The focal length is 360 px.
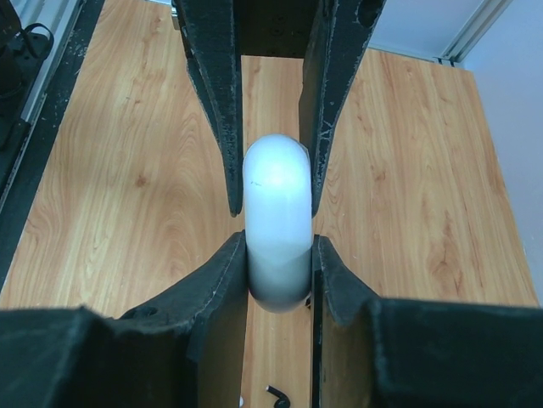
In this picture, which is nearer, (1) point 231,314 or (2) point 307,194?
(1) point 231,314

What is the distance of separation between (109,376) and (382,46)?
84.9 cm

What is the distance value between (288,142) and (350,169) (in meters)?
0.454

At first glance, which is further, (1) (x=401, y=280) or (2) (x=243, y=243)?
(1) (x=401, y=280)

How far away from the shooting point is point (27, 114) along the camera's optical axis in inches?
19.56

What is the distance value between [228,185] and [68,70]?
52.2 centimetres

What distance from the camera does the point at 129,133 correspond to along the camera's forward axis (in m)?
0.513

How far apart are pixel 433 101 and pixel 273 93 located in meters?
0.310

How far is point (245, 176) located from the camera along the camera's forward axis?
0.125m

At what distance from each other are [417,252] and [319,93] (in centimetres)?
45.5

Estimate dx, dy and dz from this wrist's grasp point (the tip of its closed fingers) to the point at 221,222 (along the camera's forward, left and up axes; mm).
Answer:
(334, 67, -7)

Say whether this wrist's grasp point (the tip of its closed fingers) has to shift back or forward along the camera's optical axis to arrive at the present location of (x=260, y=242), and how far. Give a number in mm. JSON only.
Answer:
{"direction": "back", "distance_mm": 27}

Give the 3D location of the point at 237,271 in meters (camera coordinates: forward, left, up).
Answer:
(0.112, 0.010, -0.021)

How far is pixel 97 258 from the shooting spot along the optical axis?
0.434 metres

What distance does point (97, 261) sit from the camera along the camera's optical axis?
433 mm

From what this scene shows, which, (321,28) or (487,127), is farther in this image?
(487,127)

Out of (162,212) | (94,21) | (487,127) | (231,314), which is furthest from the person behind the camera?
(487,127)

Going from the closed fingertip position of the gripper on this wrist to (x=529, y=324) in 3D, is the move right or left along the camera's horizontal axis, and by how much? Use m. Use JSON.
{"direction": "right", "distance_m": 0.021}

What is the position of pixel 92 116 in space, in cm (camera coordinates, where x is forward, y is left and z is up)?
(51.3, 24.7, 12.0)

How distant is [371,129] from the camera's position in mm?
607

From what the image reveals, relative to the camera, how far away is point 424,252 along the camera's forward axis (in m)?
0.525

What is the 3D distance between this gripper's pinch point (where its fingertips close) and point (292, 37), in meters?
0.093

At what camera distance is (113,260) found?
1.432 ft

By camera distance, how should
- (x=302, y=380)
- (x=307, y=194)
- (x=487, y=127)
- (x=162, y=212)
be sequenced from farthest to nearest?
(x=487, y=127), (x=162, y=212), (x=302, y=380), (x=307, y=194)

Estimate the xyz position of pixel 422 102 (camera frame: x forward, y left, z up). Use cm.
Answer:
(66.2, -28.3, 18.9)

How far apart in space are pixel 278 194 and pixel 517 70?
0.702 meters

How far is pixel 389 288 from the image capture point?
489 millimetres
